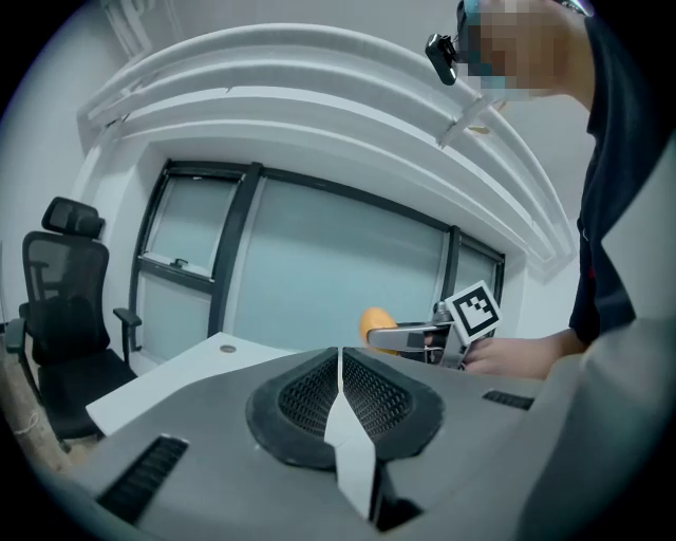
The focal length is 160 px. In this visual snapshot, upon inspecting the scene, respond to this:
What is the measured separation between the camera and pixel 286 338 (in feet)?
3.491

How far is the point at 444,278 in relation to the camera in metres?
1.243

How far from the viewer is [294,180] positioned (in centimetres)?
105.6

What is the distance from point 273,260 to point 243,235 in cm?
28.6

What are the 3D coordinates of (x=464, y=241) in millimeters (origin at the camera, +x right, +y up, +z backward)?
(1153, 263, -1243)

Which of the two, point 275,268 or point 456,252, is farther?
point 456,252

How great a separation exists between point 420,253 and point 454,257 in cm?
32.8

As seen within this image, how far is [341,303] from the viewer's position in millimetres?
1133

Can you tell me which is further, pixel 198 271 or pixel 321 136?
pixel 198 271

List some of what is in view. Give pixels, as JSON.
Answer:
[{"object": "food", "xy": [375, 320]}]

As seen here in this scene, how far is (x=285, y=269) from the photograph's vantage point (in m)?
1.077

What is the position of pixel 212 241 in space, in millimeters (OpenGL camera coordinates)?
(-927, 209, -983)

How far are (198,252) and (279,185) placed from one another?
0.796 meters

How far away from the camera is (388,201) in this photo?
115.2 cm

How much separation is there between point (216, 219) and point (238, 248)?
0.309 metres

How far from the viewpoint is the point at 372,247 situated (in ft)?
3.871

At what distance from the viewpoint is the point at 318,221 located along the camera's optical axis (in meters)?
1.120

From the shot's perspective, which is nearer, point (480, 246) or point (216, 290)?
point (216, 290)
